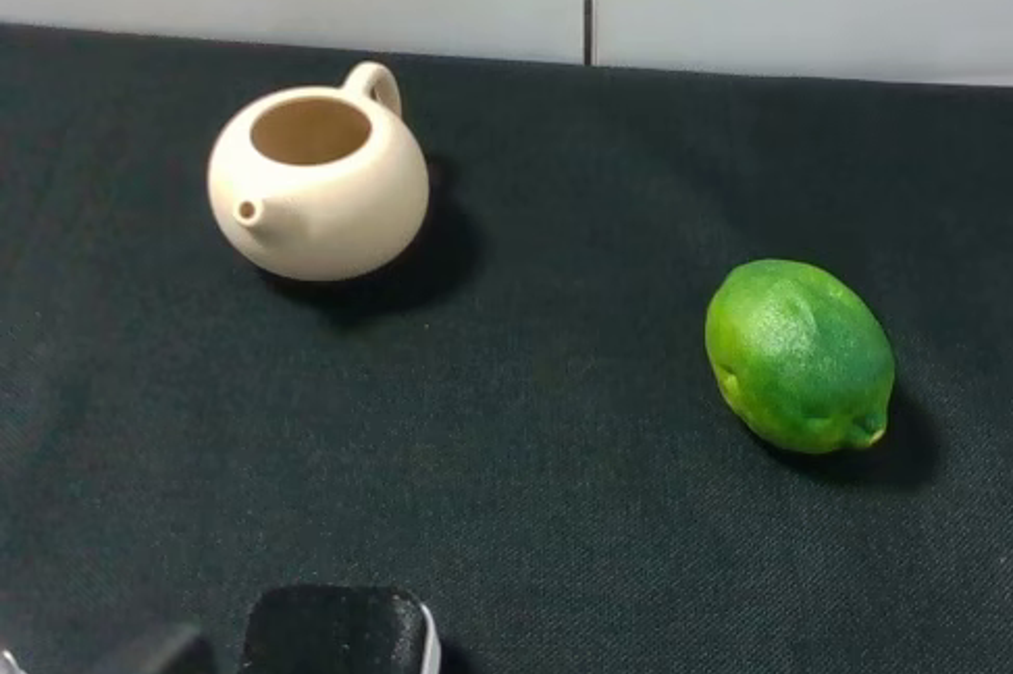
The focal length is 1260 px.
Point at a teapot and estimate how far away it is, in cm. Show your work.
Position in the image: (319, 184)
Edge pixels: (214, 219), (421, 149)
Size in pixels = √((421 − 214)² + (219 − 149)²) = 219 px
True size ≈ 8.5 cm
Depth = focal length × true size / size in pixels = 1260 × 8.5 / 219 = 48.9 cm
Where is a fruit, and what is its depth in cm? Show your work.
Position in the image: (801, 352)
Edge pixels: (799, 263), (799, 452)
Size in pixels = 452 − 263 = 189 px
True size ≈ 7.1 cm
Depth = focal length × true size / size in pixels = 1260 × 7.1 / 189 = 47.3 cm
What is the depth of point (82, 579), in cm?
42.8
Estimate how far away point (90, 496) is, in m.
0.450
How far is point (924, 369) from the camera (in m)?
0.516
